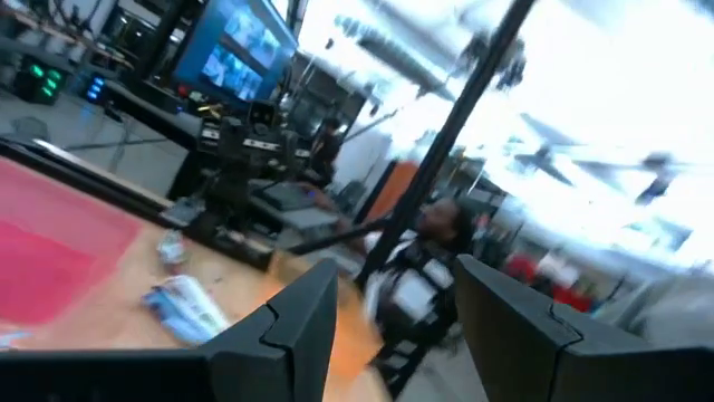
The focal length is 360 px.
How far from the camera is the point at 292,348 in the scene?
6.0 centimetres

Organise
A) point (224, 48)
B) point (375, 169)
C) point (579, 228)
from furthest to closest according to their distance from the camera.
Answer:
point (375, 169)
point (579, 228)
point (224, 48)

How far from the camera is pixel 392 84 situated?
4737 mm

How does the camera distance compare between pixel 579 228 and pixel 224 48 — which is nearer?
pixel 224 48

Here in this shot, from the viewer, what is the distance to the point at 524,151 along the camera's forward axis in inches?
178.36

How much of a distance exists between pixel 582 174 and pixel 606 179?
0.239 m

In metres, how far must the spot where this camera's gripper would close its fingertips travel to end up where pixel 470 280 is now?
0.026

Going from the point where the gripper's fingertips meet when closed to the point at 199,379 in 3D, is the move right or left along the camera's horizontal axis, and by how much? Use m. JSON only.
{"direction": "left", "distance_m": 0.026}

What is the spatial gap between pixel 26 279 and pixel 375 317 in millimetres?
640

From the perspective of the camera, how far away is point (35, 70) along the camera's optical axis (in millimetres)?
3921

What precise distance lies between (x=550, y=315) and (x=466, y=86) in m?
0.801

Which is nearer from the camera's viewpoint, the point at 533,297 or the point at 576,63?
the point at 533,297

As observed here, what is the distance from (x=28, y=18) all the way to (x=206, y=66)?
418.1 cm

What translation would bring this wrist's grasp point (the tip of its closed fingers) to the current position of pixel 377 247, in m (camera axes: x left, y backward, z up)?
(-0.030, -0.709, -0.077)

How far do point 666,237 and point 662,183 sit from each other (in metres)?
0.572

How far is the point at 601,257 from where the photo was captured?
12.797 feet

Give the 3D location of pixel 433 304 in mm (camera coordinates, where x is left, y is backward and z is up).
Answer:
(-188, -923, -255)

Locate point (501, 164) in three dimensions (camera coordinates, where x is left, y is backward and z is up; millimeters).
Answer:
(-1813, -4614, 511)

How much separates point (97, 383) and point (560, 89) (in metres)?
4.637

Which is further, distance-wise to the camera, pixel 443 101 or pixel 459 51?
pixel 443 101

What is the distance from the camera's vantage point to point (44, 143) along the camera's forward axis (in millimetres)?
753

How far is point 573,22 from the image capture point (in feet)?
9.946

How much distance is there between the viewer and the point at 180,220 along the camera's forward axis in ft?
2.347

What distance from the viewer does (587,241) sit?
13.557ft

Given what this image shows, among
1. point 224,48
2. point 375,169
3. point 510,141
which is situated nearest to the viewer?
point 224,48

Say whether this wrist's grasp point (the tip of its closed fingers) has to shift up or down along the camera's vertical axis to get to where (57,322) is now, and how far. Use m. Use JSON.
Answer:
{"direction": "down", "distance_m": 0.097}

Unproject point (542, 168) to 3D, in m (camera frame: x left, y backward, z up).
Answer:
(-2.269, -4.460, 0.454)
